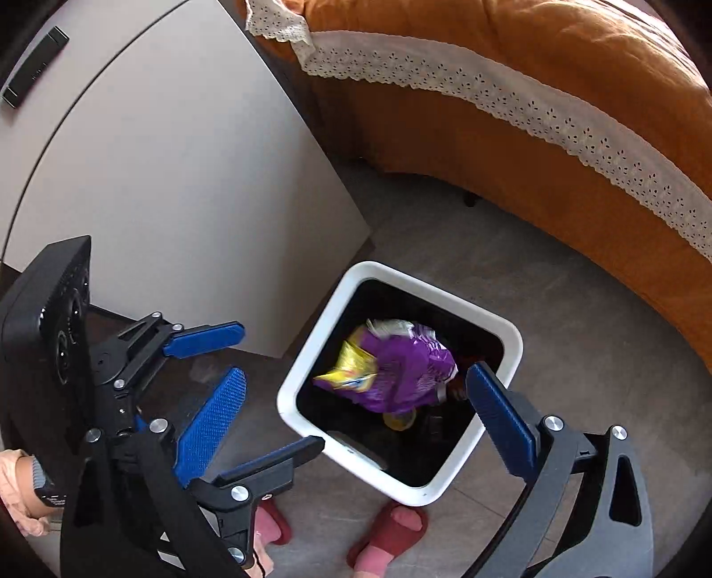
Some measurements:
From the lens, the point at <349, 71> is about 31.2 centimeters away.
From the lens, the point at <477, 101> is about 25.5 centimeters away.
From the lens, the point at <453, 315> is about 25.9 centimeters away.
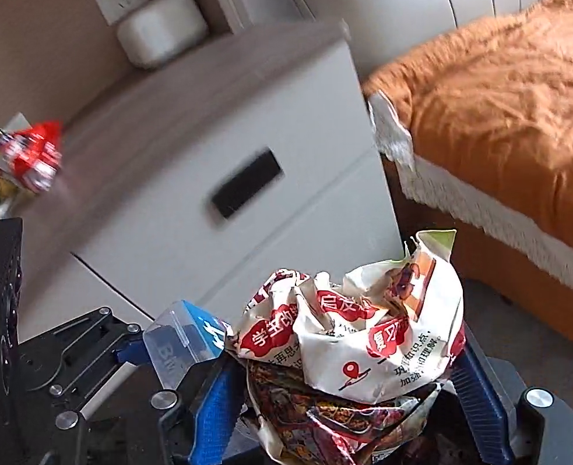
From the lens, the point at <563, 324> is about 55.1 centimeters away.
From the lens, the point at <337, 377> is about 7.7 centimeters away.
From the lens, the point at <444, 201> is about 60.6 centimeters away.
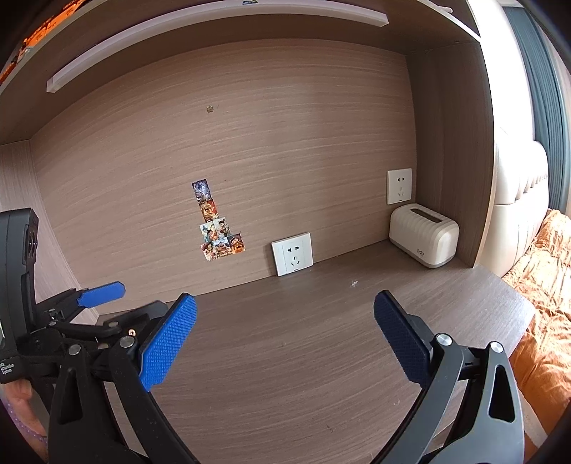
From the lens, the point at <186, 172> is about 35.3 centimeters away.
From the lens, the point at <123, 185> is about 32.2 centimeters away.
From the lens, the point at <280, 297> is about 42.3 centimeters away.
